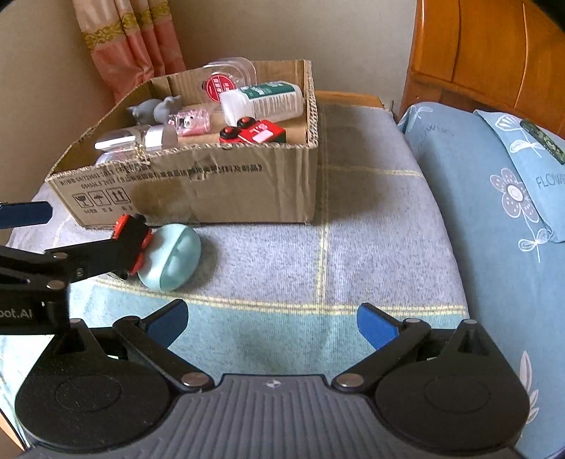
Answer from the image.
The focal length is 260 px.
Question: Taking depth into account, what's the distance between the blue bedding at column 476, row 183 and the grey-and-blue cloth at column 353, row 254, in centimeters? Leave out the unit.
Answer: 39.3

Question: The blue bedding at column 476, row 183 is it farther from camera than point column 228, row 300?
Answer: yes

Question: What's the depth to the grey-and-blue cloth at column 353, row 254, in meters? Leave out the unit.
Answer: 0.200

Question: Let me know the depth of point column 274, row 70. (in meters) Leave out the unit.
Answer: 0.315

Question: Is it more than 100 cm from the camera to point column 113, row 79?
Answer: no

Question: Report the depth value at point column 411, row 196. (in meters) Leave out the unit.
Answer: 0.230

